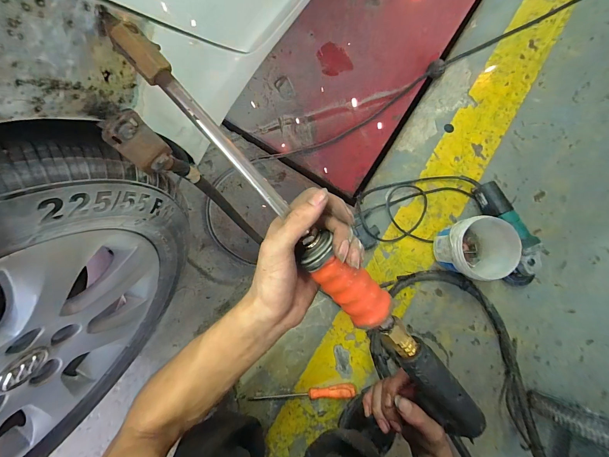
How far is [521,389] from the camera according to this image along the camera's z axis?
0.719 m

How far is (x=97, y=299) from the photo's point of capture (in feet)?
1.475

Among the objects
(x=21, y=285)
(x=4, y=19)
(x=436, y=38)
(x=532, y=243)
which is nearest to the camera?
(x=4, y=19)

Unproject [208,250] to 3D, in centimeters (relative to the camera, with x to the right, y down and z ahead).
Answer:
(-25.5, 5.7, 76.3)

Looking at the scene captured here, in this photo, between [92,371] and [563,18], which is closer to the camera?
[92,371]

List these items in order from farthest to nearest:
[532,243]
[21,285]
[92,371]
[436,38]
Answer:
[436,38] → [532,243] → [92,371] → [21,285]

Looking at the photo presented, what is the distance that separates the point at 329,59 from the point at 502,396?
104.6 centimetres

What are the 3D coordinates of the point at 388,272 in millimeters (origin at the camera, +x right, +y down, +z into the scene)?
(223, 117, 774)

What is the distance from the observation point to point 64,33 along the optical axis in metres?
0.201

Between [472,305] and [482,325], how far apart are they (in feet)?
0.204

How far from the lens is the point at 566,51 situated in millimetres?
860

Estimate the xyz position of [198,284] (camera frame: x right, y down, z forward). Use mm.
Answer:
(-276, 144, 741)

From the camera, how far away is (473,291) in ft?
2.503

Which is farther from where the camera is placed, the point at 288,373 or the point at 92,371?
the point at 288,373

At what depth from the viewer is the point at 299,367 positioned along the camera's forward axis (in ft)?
2.378

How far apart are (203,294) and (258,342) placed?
0.497 metres

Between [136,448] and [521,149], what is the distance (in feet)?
3.460

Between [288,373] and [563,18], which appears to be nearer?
[288,373]

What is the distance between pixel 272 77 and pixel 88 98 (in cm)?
69.1

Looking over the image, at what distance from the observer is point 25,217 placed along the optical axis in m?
0.253

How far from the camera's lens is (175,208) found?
474mm

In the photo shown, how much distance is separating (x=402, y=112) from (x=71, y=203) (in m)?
0.789

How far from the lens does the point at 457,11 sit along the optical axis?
2.922 feet
